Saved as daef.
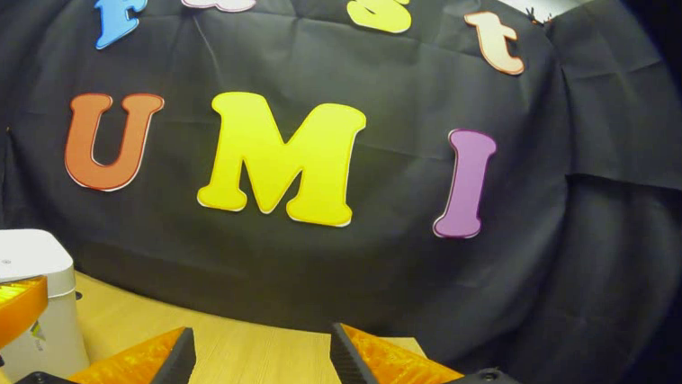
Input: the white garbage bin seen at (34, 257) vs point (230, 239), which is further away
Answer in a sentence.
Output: Comparing point (230, 239) and the white garbage bin seen at (34, 257), the more distant object is point (230, 239).
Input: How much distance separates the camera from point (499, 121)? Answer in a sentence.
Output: Relative to the camera, point (499, 121) sits at a depth of 71.2 centimetres.
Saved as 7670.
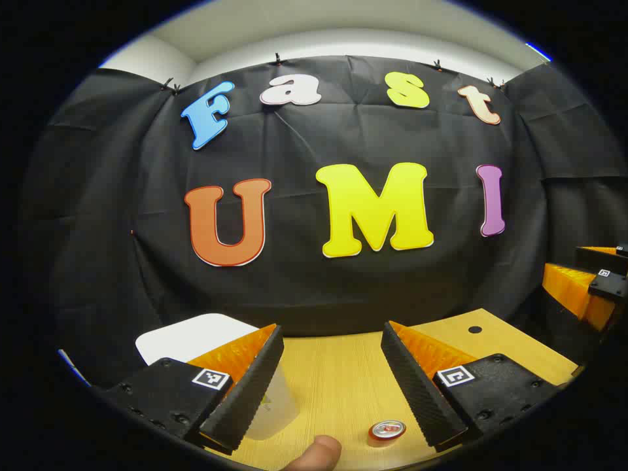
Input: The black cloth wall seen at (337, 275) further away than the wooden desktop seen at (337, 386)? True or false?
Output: true
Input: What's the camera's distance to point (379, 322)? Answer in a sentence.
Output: Point (379, 322) sits 63.4 centimetres from the camera.
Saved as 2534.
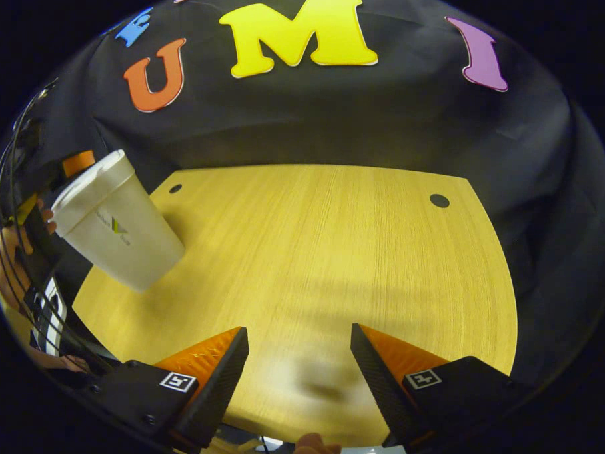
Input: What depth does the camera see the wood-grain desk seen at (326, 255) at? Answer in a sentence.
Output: The wood-grain desk seen at (326, 255) lies at roughly 38.8 centimetres from the camera.
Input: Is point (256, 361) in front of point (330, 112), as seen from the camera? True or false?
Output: true
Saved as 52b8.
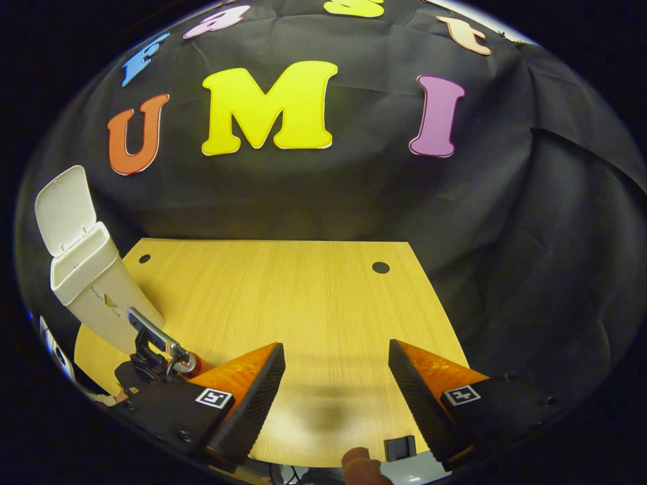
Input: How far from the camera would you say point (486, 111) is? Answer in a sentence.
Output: Point (486, 111) has a depth from the camera of 38.9 centimetres.
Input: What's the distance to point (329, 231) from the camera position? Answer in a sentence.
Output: The camera's distance to point (329, 231) comes out to 67.3 centimetres.
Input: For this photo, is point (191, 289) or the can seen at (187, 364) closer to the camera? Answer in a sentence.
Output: Looking at point (191, 289) and the can seen at (187, 364), what sits nearer the lens is the can seen at (187, 364).
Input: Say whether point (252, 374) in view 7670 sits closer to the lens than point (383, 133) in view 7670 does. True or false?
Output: true
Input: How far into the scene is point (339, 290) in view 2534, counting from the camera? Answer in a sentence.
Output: From where the picture was taken, point (339, 290) in view 2534 is about 33.5 centimetres away.
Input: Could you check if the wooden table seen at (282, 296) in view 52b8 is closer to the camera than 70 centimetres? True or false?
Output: true
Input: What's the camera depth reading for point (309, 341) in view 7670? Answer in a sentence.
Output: Point (309, 341) in view 7670 has a depth from the camera of 66.1 centimetres.
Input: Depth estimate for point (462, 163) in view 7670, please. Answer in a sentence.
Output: Relative to the camera, point (462, 163) in view 7670 sits at a depth of 58.3 centimetres.
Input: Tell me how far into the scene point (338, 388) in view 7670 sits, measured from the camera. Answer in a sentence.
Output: The picture puts point (338, 388) in view 7670 at a depth of 39.8 centimetres.
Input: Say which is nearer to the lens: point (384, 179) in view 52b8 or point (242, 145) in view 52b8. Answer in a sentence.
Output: Of point (242, 145) in view 52b8 and point (384, 179) in view 52b8, the one nearer the lens is point (242, 145) in view 52b8.
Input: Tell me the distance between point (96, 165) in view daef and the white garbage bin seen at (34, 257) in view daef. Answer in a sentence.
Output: Point (96, 165) in view daef and the white garbage bin seen at (34, 257) in view daef sit about 44.9 centimetres from each other.
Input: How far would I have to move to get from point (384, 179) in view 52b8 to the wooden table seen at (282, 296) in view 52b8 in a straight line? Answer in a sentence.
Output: distance from point (384, 179) in view 52b8 to the wooden table seen at (282, 296) in view 52b8 is roughly 44.5 centimetres
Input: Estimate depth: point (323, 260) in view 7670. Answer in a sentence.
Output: Point (323, 260) in view 7670 appears at a camera distance of 62.4 centimetres.
